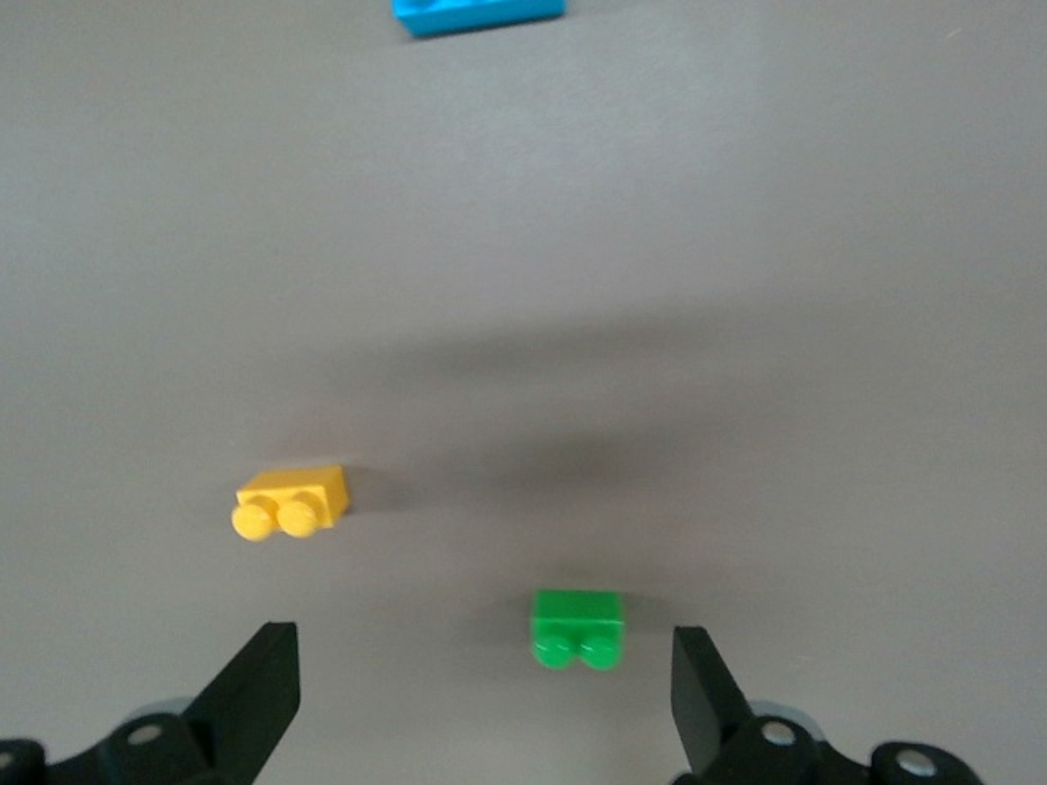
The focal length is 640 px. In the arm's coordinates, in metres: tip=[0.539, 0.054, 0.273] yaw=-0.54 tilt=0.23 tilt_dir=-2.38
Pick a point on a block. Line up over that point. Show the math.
Block: pixel (300, 502)
Where the gripper would land: (538, 365)
Gap right in the image ≈ -0.155 m
Gap up in the image ≈ -0.078 m
Image right, in the arm's axes = (cos(yaw), sin(yaw)) = (cos(-0.54), sin(-0.54)) = (0.858, -0.514)
Image up, in the arm's axes = (-sin(yaw), cos(yaw)) = (0.514, 0.858)
Move = gap right × image right + gap up × image up = -0.155 × (0.858, -0.514) + (-0.078) × (0.514, 0.858) = (-0.173, 0.013) m
Goal = tip + move = (0.539, 0.054) + (-0.173, 0.013) = (0.366, 0.067) m
Length of the move = √((-0.173)² + 0.013²) = 0.173 m
Lined up before the move (within 0.02 m)? 0.173 ≥ 0.02, so no
